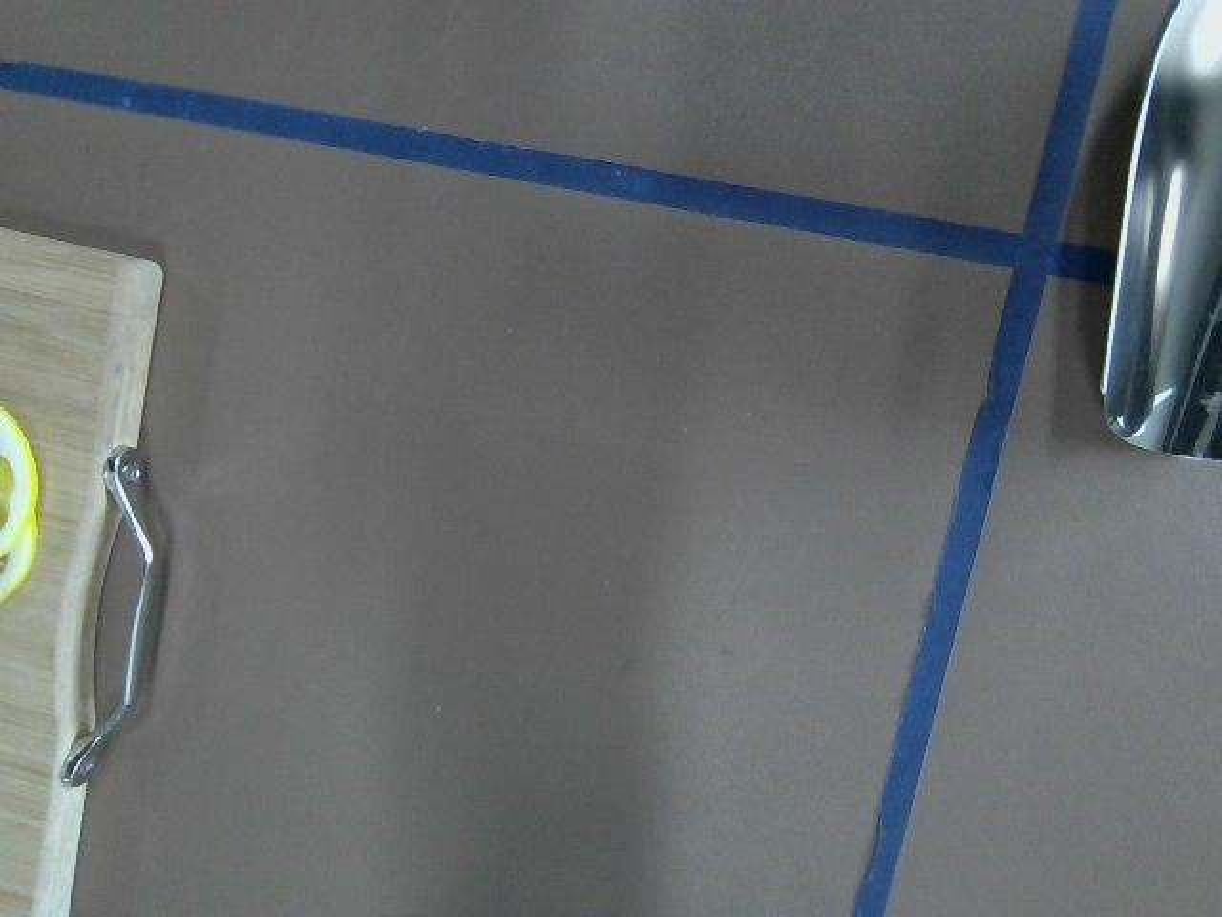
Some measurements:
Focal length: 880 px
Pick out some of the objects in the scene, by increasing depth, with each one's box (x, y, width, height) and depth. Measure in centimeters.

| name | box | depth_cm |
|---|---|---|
| wooden tray | [0, 229, 162, 686] | 28.6 |
| yellow ring | [0, 407, 38, 149] | 29.1 |
| yellow ring | [0, 520, 38, 84] | 29.6 |

